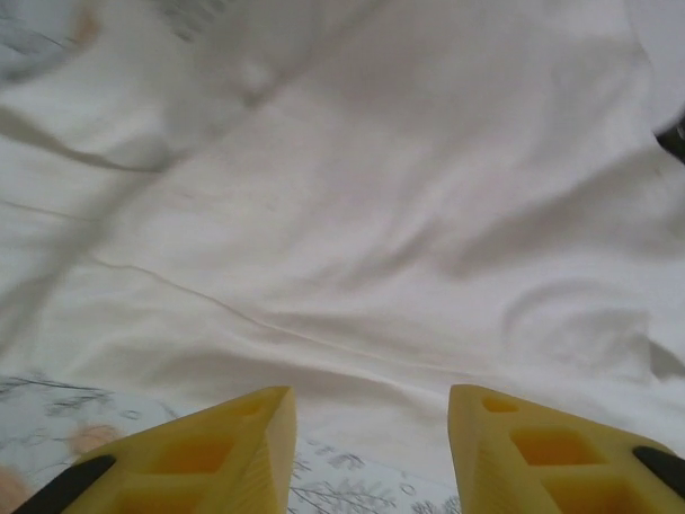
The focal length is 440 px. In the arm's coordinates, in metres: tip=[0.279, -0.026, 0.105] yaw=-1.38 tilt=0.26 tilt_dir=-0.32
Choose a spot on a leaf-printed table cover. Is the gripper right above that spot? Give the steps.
Leaf-printed table cover: at (53, 421)
Going straight down, the gripper lands at: (342, 277)
Gap right in the image ≈ -0.124 m
Gap up in the image ≈ -0.058 m
Image right, in the arm's axes = (cos(yaw), sin(yaw)) = (cos(-1.38), sin(-1.38)) = (0.190, -0.982)
Image up, in the arm's axes = (-sin(yaw), cos(yaw)) = (0.982, 0.190)
Move = gap right × image right + gap up × image up = -0.124 × (0.190, -0.982) + (-0.058) × (0.982, 0.190) = (-0.081, 0.111) m
New position = tip + move = (0.279, -0.026) + (-0.081, 0.111) = (0.198, 0.085) m
Distance to move = √((-0.081)² + 0.111²) = 0.137 m
Lined up (within 0.02 m)? 0.137 ≥ 0.02, so no
